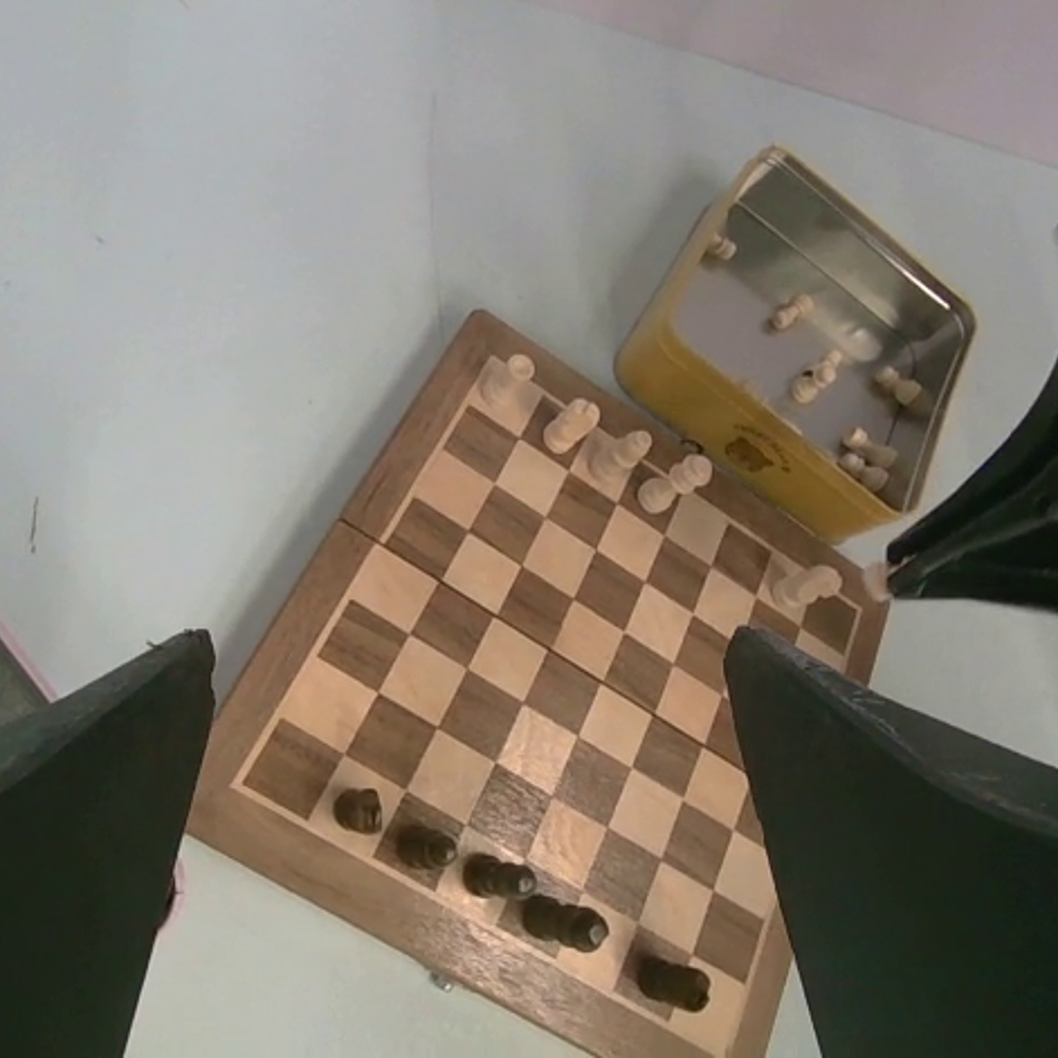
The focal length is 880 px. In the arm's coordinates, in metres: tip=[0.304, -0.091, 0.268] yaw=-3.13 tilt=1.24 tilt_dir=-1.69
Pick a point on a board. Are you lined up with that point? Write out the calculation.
Board: at (495, 648)
Where the gripper would land, going straight down: (276, 748)
Error right in the picture ~ 0.096 m
Error up in the picture ~ 0.048 m
Picture right, in the arm's axes = (cos(yaw), sin(yaw)) = (cos(-3.13), sin(-3.13)) = (-1.000, -0.012)
Picture up, in the arm's axes = (-sin(yaw), cos(yaw)) = (0.012, -1.000)
Move = error right * picture right + error up * picture up = 0.096 * (-1.000, -0.012) + 0.048 * (0.012, -1.000) = (-0.095, -0.049) m
Goal = tip + move = (0.304, -0.091) + (-0.095, -0.049) = (0.209, -0.140) m
Length of the move = sqrt((-0.095)**2 + (-0.049)**2) = 0.107 m
Lined up (within 0.02 m)? 0.107 >= 0.02, so no
